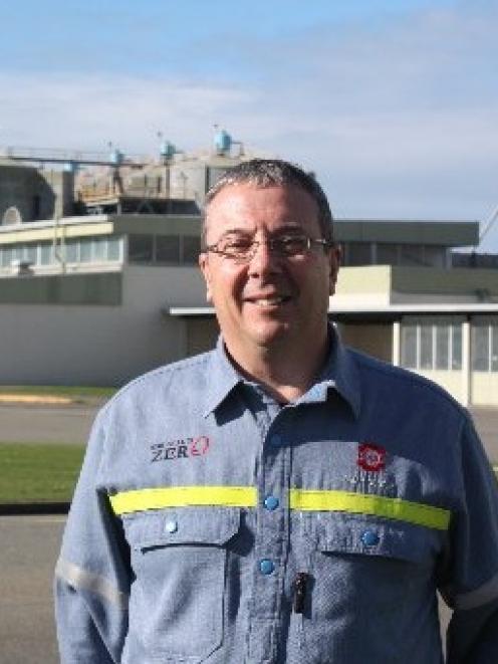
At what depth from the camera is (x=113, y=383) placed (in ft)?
206

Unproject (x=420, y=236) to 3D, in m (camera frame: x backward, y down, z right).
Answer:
(-71.06, -3.97, 7.13)

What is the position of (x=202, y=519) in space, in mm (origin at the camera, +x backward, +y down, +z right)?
(-3271, 360, -90)

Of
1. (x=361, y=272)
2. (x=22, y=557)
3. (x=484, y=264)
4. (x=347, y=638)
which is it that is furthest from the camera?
(x=484, y=264)

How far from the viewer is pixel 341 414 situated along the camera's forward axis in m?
3.34

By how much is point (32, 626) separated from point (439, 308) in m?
42.6

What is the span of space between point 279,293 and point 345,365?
0.22m

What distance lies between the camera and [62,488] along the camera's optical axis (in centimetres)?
1908

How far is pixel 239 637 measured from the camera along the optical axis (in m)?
3.22

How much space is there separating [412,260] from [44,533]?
57026 millimetres

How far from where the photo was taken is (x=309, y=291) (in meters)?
3.33

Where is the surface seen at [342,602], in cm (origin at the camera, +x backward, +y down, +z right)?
(-320, 51, 18)

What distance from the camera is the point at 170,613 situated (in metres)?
3.29

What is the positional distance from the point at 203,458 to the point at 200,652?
37 centimetres

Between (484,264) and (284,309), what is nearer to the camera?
(284,309)

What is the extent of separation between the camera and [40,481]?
20.0m

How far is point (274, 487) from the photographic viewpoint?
3.28 metres

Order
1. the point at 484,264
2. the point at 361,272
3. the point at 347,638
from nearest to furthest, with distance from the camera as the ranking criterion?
the point at 347,638 → the point at 361,272 → the point at 484,264

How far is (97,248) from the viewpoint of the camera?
70000mm

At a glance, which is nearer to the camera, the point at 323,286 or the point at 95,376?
the point at 323,286

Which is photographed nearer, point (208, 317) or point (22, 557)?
point (22, 557)

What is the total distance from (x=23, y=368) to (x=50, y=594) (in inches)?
1948

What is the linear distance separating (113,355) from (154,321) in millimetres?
2119
